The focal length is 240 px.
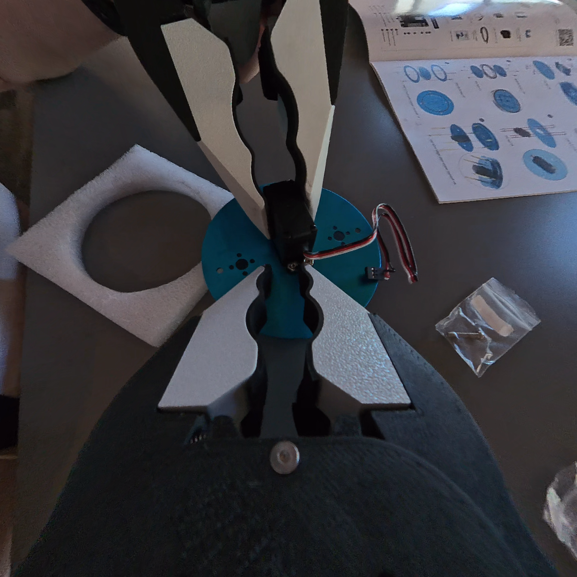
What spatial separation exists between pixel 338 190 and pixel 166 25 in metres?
0.14

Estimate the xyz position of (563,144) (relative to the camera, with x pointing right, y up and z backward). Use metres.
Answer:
(0.274, 0.144, -0.241)

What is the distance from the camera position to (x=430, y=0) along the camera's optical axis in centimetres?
32.3

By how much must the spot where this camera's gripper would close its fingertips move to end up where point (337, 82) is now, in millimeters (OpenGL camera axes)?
(26, 87, 35)

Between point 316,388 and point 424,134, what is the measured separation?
10.83 inches

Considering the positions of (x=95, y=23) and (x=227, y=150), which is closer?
(x=227, y=150)

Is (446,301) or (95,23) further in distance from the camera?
(95,23)

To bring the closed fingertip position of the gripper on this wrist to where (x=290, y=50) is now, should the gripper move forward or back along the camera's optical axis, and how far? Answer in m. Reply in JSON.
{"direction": "back", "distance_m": 0.044}

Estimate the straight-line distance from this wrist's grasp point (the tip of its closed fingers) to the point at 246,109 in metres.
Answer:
0.19

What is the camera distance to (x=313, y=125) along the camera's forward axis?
124mm

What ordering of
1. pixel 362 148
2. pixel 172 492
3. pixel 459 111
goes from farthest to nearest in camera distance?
pixel 459 111 → pixel 362 148 → pixel 172 492

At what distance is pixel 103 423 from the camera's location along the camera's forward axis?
6.0 centimetres

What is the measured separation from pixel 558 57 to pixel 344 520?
20.94 inches

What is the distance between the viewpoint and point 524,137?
24.3 centimetres

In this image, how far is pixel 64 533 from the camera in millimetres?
44

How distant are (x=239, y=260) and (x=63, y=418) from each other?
5.10 inches

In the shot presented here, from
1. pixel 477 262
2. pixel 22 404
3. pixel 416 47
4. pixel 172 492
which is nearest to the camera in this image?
pixel 172 492

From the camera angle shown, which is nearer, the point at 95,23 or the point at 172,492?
the point at 172,492

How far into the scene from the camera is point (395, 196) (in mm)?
205

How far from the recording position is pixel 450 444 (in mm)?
56

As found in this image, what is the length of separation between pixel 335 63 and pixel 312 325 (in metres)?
0.12

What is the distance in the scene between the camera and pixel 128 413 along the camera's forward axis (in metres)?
0.06

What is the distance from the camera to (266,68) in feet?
0.39

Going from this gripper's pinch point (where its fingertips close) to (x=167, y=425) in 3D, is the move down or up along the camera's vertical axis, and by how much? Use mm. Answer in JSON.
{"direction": "down", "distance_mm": 47}

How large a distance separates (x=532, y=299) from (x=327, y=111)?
0.19 m

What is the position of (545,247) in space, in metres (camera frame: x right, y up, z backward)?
(0.204, 0.033, -0.192)

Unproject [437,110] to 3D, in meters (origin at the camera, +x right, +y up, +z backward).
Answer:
(0.156, 0.187, -0.253)
